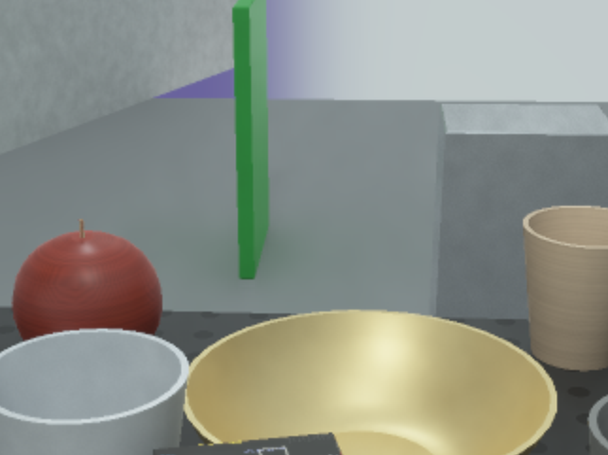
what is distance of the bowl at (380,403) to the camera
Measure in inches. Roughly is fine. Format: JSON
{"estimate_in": 23}

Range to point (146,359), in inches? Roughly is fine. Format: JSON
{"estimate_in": 19}

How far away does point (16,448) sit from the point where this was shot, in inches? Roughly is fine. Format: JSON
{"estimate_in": 17}

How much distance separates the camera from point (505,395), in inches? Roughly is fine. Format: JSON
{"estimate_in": 22}

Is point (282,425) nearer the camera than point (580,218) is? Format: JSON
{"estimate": true}

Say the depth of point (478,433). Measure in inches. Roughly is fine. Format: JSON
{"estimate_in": 22}

